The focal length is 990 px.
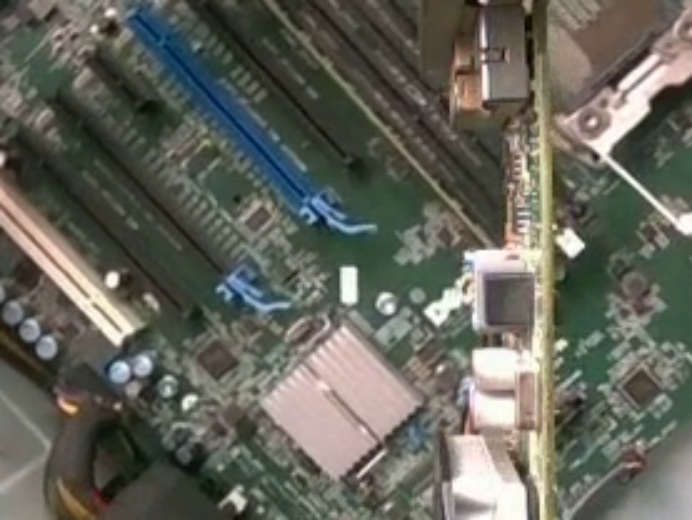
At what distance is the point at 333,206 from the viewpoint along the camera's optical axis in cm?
35.9

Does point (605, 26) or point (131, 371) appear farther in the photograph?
point (131, 371)

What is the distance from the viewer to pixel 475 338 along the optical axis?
0.36 m

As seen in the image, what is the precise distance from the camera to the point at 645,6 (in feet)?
1.12

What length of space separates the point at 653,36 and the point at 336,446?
0.18m

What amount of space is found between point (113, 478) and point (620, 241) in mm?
194

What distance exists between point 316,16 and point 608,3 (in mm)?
102

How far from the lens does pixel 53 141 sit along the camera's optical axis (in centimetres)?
37.2

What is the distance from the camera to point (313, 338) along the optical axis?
0.36m

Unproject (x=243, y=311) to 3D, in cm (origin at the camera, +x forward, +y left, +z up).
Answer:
(36.9, 3.7, -1.9)

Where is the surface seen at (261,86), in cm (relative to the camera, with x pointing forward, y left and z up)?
(35.3, 2.9, 6.0)

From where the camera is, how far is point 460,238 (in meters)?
0.36

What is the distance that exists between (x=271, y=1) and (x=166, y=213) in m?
0.08

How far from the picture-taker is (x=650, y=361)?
35.4cm

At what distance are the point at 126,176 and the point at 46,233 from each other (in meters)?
0.04

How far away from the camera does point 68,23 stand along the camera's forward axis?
36.8 centimetres

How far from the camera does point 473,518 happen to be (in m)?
0.13

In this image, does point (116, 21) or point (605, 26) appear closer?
point (605, 26)

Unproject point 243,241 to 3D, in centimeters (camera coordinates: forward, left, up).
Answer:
(36.8, 3.7, 0.6)

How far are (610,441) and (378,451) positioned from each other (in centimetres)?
8.7
